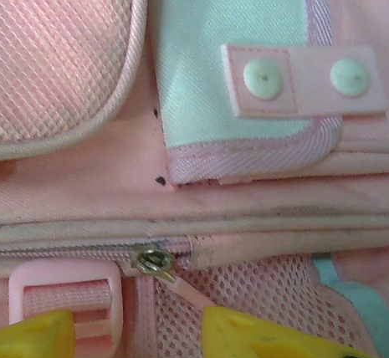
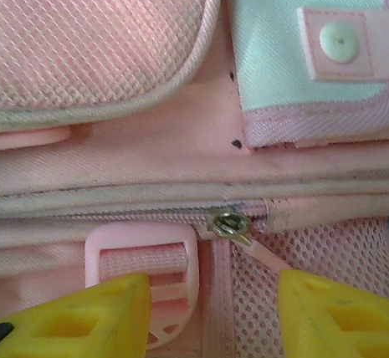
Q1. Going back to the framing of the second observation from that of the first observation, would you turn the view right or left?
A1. left

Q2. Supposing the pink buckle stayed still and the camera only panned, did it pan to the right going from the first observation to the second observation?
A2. no

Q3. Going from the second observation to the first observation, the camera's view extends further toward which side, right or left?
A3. right

